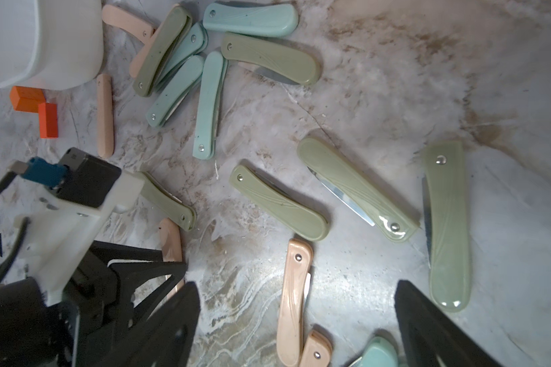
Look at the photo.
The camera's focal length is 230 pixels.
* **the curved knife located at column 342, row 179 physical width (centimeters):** 2.5
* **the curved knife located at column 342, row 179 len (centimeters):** 9.8
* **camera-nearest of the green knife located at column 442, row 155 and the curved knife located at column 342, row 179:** green knife
